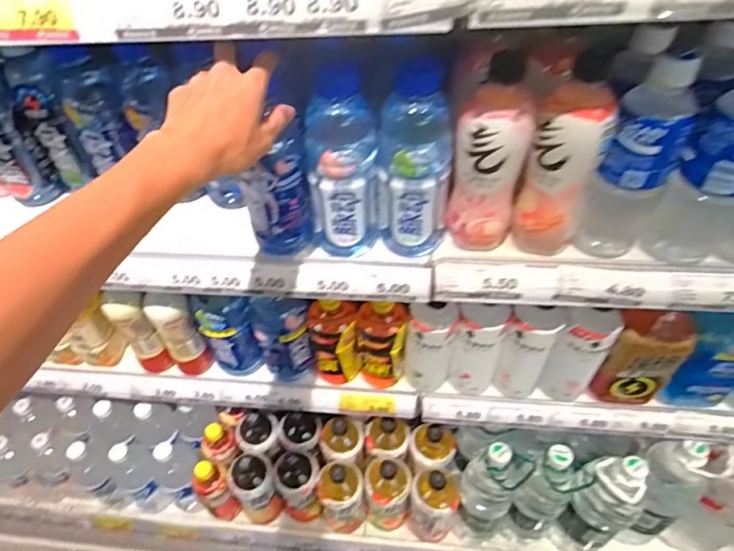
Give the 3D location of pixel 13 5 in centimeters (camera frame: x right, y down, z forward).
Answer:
(-26.9, -20.6, 35.3)

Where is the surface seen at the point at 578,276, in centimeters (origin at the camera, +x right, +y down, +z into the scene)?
(22.5, 0.1, 55.2)

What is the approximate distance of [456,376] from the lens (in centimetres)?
77.0

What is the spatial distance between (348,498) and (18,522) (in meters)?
0.826

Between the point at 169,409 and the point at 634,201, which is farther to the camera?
the point at 169,409

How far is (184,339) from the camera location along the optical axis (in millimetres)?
742

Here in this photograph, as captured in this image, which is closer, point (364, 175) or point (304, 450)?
point (364, 175)

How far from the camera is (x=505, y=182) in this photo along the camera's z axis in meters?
0.487

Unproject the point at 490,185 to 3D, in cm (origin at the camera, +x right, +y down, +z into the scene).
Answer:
(11.7, -8.7, 48.7)

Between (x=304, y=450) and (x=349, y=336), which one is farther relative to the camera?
(x=304, y=450)

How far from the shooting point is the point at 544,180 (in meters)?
0.487

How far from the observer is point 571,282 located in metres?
0.551

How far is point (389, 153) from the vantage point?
1.566 ft

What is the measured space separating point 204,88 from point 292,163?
12.8 cm

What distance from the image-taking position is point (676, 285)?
1.805ft

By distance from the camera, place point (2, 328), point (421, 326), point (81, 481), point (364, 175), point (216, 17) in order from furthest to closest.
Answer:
point (81, 481), point (421, 326), point (364, 175), point (216, 17), point (2, 328)

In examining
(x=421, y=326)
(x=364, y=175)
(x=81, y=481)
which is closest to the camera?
(x=364, y=175)

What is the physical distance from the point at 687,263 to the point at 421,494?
0.581 metres

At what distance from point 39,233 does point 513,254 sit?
45.5cm

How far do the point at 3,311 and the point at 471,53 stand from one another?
46.6 centimetres

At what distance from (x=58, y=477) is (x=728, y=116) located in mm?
1206

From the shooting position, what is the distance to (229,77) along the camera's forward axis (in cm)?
37.4

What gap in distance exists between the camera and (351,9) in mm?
343
